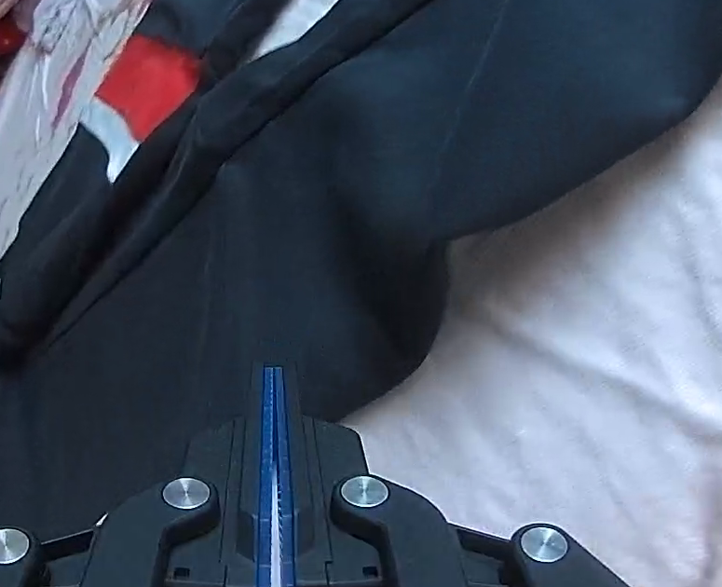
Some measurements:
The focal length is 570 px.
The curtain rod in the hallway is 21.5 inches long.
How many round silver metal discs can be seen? There are four round silver discs.
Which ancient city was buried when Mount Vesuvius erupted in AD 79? Pompeii was buried by the eruption of Mount Vesuvius in AD 79.
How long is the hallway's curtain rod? The curtain rod is 21.5 inches long.
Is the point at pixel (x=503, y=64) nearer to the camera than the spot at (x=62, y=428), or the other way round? The point at pixel (x=503, y=64).
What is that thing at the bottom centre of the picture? It is a black mechanical gripper with blue-lined jaws.
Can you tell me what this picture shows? A robotic gripper is positioned over a piece of dark fabric lying on a pale, wrinkled cloth, with a red and white patch of material at the upper left.
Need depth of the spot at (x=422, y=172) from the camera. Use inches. 8.1 inches.
